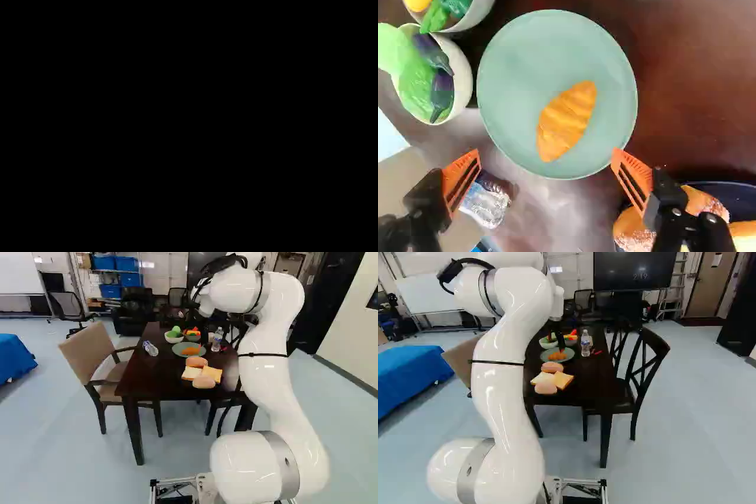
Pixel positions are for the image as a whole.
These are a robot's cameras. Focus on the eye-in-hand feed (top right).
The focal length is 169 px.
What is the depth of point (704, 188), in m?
0.210
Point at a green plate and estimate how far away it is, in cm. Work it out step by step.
Position in the image: (525, 51)
Edge pixels: (557, 10), (557, 179)
Apparent size = 179 - 10 = 169 px
Physical size ~ 25.2 cm
Distance = focal length * physical size / apparent size = 169 * 25.2 / 169 = 25.2 cm
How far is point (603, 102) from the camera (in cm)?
23.1
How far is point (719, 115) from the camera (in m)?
0.193
